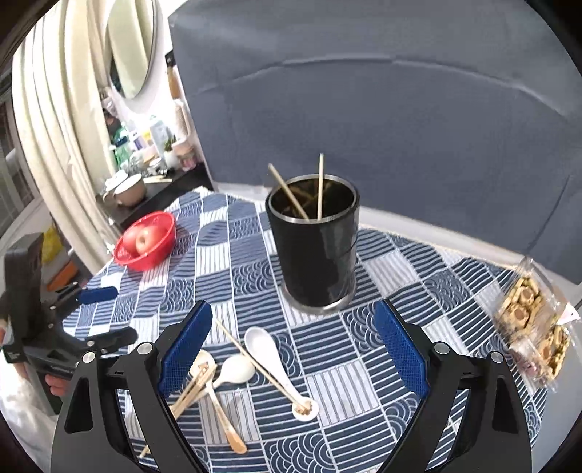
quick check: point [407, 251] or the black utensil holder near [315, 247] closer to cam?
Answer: Closer: the black utensil holder near [315, 247]
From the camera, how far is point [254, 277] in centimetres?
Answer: Somewhere near 37.7cm.
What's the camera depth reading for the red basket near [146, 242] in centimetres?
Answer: I'd estimate 40.1cm.
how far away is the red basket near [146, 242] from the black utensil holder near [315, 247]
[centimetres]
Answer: ~37.0cm
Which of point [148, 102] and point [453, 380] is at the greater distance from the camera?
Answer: Point [148, 102] is more distant.
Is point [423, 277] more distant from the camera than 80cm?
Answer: Nope
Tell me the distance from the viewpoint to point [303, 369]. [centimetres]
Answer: Depth: 25.4cm.
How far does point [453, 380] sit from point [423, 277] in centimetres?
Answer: approx 32.1cm
